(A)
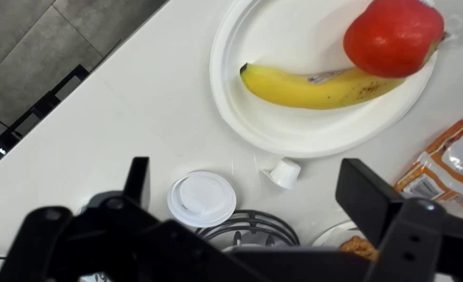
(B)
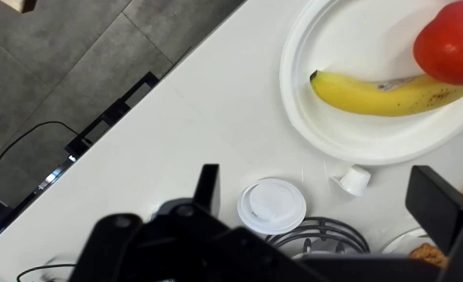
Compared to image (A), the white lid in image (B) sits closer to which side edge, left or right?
right
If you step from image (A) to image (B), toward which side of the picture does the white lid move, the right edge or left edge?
right edge
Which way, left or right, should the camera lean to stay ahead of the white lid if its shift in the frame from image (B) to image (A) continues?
left
